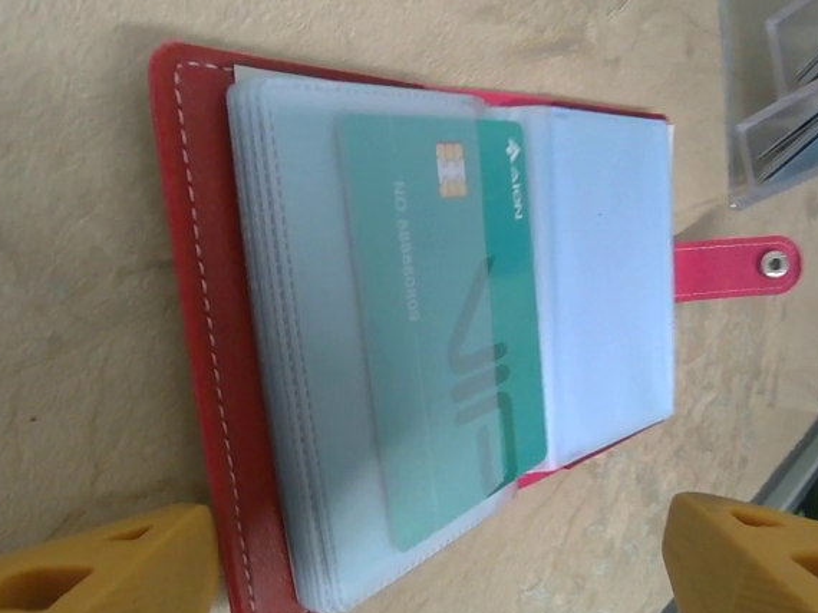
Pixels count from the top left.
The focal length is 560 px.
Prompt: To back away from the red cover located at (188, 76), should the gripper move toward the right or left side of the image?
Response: right

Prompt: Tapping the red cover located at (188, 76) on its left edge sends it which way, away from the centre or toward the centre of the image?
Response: toward the centre

